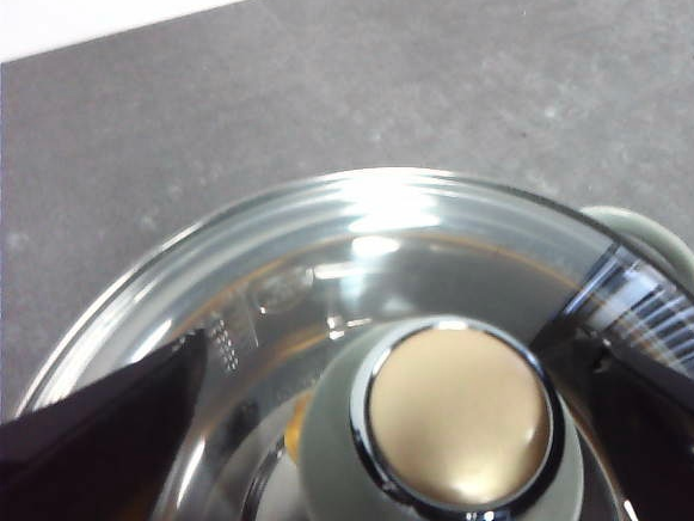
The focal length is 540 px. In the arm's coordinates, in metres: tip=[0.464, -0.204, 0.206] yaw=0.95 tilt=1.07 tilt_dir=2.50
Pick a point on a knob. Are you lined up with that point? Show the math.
Knob: at (460, 416)
Spot straight below the gripper: (390, 344)
Error right in the image ≈ 0.015 m
Error up in the image ≈ -0.020 m
Image right, in the arm's axes = (cos(yaw), sin(yaw)) = (cos(0.95), sin(0.95)) = (0.582, 0.813)
Image up, in the arm's axes = (-sin(yaw), cos(yaw)) = (-0.813, 0.582)
Move = error right * image right + error up * image up = 0.015 * (0.582, 0.813) + (-0.020) * (-0.813, 0.582) = (0.025, 0.001) m
Target = tip + move = (0.464, -0.204) + (0.025, 0.001) = (0.489, -0.203) m
Length of the move = sqrt(0.025^2 + 0.001^2) = 0.025 m
Lined up (within 0.02 m)? 0.025 >= 0.02, so no
